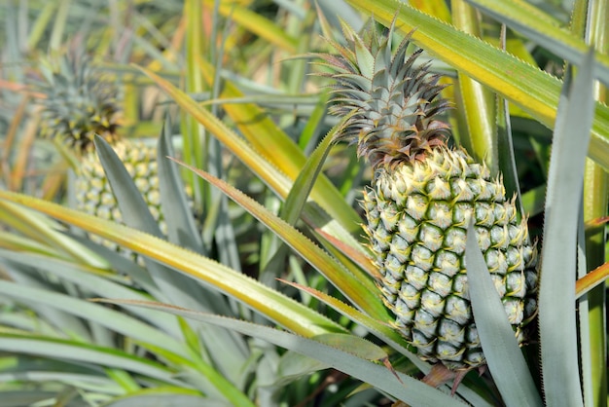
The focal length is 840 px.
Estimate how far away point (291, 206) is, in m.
0.750
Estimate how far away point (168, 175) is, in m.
0.838
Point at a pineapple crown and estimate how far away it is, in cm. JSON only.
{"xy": [384, 98], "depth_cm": 64.1}
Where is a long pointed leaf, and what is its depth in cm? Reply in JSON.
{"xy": [306, 250], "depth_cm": 71.4}
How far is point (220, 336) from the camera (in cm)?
88.1
